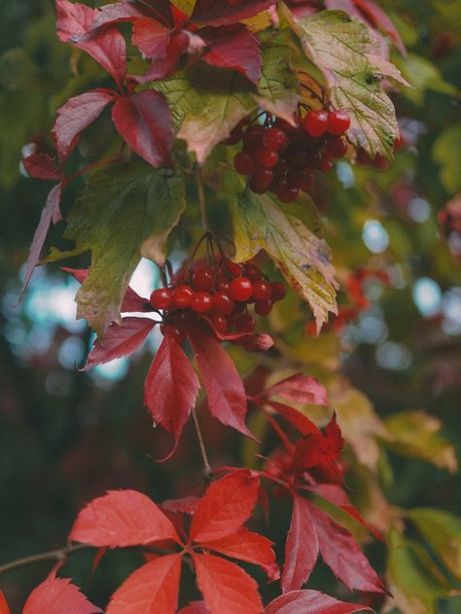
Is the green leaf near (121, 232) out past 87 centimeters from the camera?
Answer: No
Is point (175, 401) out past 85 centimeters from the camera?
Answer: No
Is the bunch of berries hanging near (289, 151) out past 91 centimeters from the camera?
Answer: No
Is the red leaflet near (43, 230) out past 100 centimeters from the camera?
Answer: No
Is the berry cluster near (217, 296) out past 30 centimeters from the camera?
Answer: Yes
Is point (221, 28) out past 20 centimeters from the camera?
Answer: Yes
